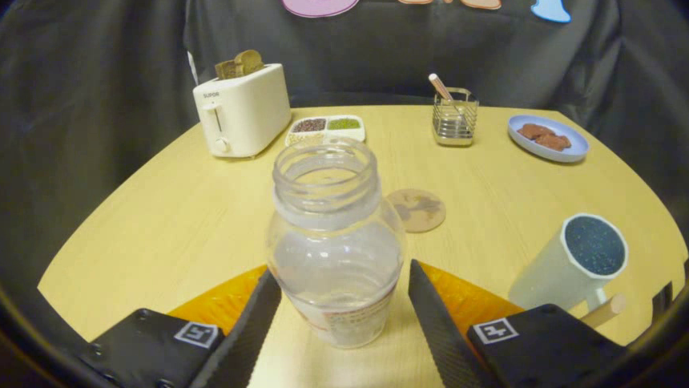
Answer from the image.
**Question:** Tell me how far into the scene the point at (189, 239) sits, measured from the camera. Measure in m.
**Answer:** 0.301 meters

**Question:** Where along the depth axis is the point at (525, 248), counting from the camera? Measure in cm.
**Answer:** 26.0 centimeters

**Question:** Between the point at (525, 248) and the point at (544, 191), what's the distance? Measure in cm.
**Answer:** 14.8 centimeters

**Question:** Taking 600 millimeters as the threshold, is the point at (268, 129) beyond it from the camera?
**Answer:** nope

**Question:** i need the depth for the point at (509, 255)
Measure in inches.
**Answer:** 10.1 inches

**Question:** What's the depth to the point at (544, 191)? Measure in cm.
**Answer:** 33.5 centimeters

